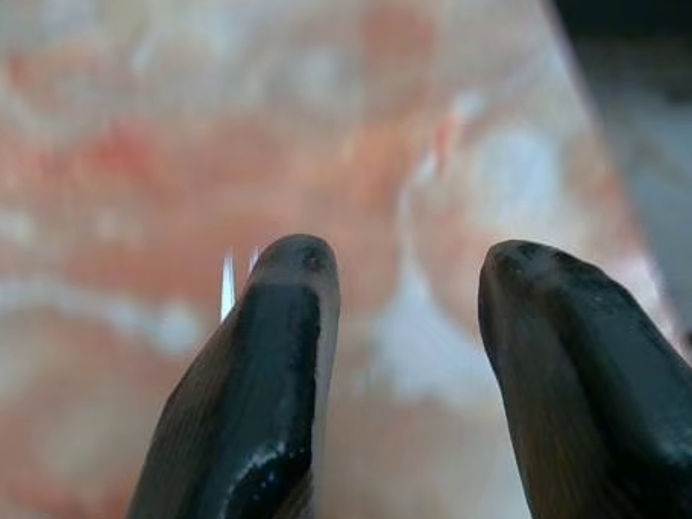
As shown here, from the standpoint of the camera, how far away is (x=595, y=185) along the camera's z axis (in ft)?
0.599

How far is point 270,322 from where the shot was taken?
6.9 centimetres

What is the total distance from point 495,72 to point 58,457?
189 mm

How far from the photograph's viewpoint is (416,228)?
171 mm

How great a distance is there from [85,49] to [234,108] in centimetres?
8.3

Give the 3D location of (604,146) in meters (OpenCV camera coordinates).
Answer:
(0.080, -0.035, 0.197)

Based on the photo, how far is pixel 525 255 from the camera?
0.302 feet

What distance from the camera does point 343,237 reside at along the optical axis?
0.169 metres

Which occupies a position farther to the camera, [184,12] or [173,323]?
[184,12]

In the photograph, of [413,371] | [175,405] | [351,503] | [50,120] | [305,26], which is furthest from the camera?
[305,26]

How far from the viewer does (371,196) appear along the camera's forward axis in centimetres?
18.1

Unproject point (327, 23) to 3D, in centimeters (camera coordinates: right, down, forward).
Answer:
(-0.8, -9.8, 25.9)

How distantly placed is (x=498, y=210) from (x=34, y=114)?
16.5cm

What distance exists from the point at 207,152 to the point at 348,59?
0.073 meters

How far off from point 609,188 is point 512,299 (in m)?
0.109

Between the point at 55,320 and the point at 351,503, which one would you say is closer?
the point at 351,503

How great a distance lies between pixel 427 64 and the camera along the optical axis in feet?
0.765

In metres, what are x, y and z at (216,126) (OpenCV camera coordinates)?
(-0.044, -0.045, 0.209)

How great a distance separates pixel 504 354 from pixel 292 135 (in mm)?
127

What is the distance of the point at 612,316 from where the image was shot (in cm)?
6.9

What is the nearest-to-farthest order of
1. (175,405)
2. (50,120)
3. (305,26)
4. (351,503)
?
1. (175,405)
2. (351,503)
3. (50,120)
4. (305,26)

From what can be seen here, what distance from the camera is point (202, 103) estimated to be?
0.718 feet

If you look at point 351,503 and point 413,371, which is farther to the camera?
point 413,371
